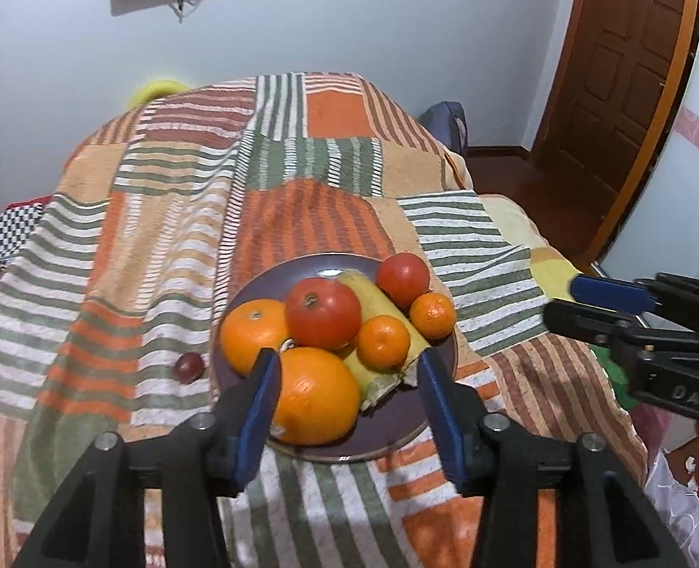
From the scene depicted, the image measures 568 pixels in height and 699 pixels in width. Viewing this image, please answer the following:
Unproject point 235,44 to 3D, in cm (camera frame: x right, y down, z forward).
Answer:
(-43.2, -89.0, 99.0)

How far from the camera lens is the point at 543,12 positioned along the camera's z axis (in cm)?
125.1

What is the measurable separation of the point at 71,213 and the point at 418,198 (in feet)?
1.53

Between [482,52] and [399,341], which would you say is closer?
[399,341]

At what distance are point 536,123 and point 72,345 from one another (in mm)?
2447

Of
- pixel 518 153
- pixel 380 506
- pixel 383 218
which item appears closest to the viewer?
pixel 380 506

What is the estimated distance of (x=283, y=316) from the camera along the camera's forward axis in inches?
9.39

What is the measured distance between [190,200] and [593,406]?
0.52m

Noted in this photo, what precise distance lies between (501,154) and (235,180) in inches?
82.42

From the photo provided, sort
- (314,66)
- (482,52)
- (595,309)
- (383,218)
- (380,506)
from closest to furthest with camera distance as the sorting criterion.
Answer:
(595,309)
(380,506)
(383,218)
(314,66)
(482,52)

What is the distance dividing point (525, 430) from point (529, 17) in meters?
2.17

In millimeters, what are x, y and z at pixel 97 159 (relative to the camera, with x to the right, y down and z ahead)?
(-380, -181, 380)

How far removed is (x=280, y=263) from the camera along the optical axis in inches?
13.36

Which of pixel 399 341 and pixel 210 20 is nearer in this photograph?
pixel 399 341

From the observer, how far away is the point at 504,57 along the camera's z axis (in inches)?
56.66

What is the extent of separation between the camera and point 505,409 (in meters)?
0.24

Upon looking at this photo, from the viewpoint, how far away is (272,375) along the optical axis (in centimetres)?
10.8

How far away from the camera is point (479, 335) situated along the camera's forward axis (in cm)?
30.2

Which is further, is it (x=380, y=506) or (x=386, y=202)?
(x=386, y=202)

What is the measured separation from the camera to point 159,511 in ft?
0.53

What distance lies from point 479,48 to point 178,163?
1.67 m

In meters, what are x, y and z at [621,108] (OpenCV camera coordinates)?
(1.498, -0.945, 1.225)

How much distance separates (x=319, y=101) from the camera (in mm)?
577
